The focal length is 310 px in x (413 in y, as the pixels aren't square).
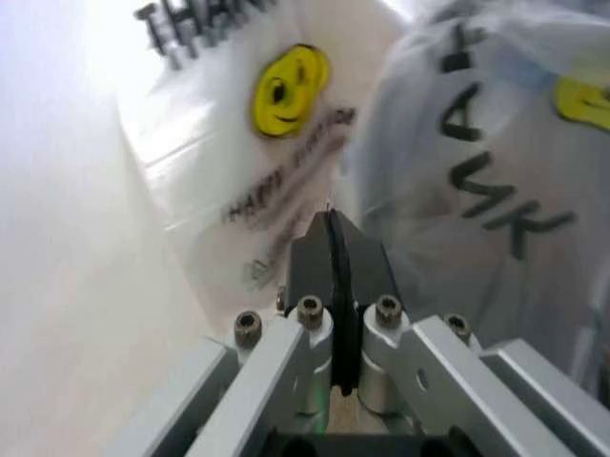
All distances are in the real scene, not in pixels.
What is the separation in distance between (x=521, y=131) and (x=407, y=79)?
6.3 cm

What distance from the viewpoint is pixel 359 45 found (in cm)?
32.8

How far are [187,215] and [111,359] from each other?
191mm

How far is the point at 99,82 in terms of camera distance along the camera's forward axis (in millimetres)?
274

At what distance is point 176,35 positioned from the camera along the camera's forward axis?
0.846ft

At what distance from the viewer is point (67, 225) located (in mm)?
300

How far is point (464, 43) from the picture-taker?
149mm

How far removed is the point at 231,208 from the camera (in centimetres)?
32.0

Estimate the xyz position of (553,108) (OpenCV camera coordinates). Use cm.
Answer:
(12.6, -4.7, 15.4)

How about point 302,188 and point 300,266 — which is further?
point 302,188

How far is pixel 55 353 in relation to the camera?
338 millimetres

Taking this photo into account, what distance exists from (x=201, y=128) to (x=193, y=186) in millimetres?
43

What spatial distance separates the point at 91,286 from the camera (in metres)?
0.332

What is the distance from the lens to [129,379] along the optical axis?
0.395 meters

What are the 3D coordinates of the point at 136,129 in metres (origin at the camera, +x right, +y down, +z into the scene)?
(-0.150, -0.068, 0.274)

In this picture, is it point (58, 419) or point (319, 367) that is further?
point (58, 419)

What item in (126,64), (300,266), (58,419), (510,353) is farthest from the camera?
(58,419)

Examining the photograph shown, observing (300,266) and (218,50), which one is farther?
(218,50)

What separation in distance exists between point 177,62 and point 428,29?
206 millimetres

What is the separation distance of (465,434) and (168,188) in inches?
11.30

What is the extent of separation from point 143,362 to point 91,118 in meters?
0.237

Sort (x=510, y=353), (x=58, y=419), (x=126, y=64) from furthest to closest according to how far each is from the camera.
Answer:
(x=58, y=419)
(x=126, y=64)
(x=510, y=353)

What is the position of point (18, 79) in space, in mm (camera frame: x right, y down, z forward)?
(-233, -93, 248)
